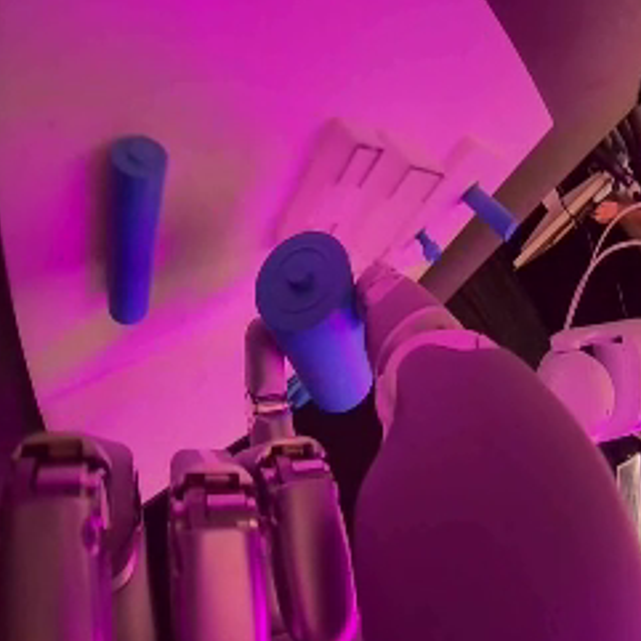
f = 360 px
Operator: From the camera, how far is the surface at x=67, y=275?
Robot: roughly 9.7 centimeters
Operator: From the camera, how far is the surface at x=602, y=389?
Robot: roughly 29.3 centimeters
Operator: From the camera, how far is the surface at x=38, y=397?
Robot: roughly 11.7 centimeters
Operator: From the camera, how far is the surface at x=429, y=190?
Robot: roughly 18.2 centimeters
